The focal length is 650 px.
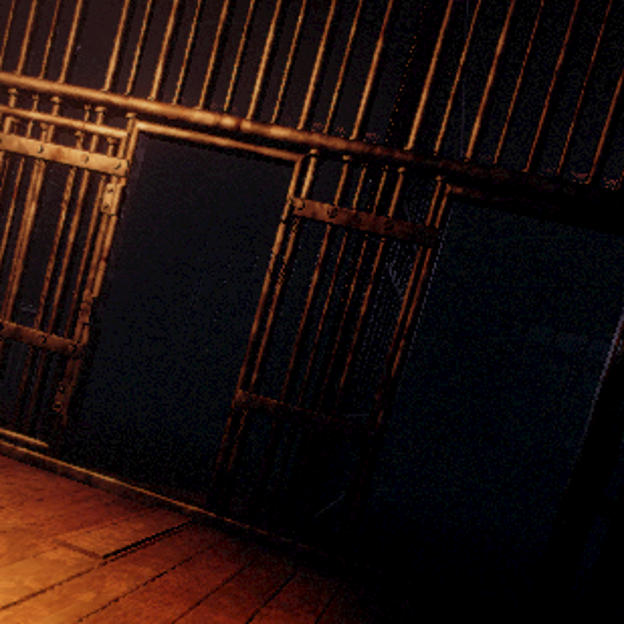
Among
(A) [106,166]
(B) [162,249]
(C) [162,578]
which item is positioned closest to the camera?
(C) [162,578]

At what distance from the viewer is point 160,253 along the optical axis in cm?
855

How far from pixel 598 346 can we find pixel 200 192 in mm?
5142

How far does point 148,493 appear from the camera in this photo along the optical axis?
3909mm

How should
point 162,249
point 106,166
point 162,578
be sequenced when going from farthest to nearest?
point 162,249 > point 106,166 > point 162,578

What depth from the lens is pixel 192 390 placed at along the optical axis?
8137 mm

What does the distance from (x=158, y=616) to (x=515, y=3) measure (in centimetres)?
368

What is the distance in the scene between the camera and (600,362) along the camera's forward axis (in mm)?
7416

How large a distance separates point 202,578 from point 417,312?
6.23 ft

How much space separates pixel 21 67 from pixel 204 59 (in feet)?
10.1

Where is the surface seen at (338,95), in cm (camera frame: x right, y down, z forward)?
(14, -122, 413)

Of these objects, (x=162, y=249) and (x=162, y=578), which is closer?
(x=162, y=578)

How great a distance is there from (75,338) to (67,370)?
219mm

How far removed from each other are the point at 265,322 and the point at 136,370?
15.8 feet

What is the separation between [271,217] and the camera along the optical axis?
8.31 meters

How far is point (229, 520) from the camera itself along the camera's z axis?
3.78 meters

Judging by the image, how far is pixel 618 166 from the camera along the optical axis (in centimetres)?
711

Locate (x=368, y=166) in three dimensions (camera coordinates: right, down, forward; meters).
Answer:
(0.32, -0.80, 4.01)

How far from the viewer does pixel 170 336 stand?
8350mm

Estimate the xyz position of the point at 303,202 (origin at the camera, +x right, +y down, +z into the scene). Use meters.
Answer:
(-0.06, -0.60, 4.00)

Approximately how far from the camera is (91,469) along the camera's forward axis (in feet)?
13.4
